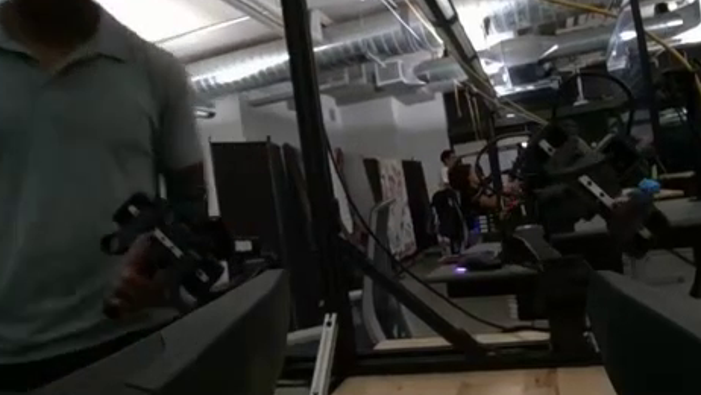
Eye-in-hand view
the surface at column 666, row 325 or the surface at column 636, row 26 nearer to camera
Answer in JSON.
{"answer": "surface at column 666, row 325"}

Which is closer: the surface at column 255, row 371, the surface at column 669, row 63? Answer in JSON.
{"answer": "surface at column 255, row 371"}

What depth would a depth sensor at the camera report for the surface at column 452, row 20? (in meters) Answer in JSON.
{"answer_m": 3.283}

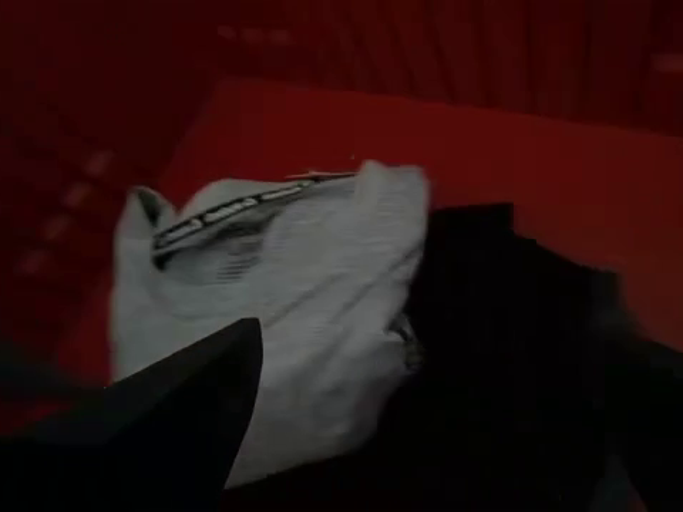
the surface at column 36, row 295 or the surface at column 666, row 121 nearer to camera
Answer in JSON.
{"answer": "surface at column 666, row 121"}

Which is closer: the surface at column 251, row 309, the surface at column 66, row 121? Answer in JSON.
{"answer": "surface at column 251, row 309"}

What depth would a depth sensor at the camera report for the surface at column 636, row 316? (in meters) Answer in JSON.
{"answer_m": 0.248}

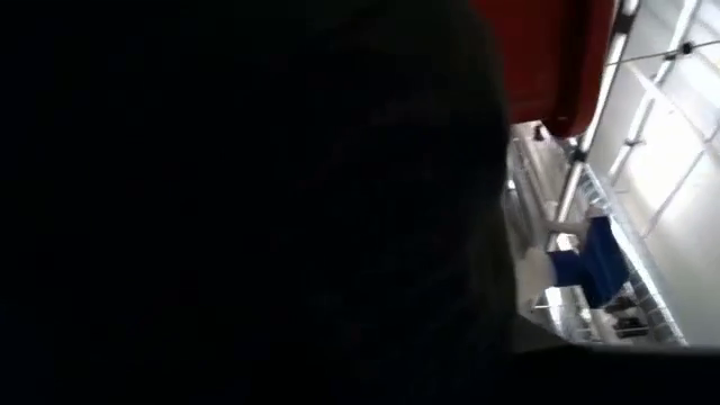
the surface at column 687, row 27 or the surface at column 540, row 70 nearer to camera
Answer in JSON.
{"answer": "surface at column 540, row 70"}

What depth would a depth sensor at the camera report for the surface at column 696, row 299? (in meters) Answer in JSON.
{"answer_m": 2.341}

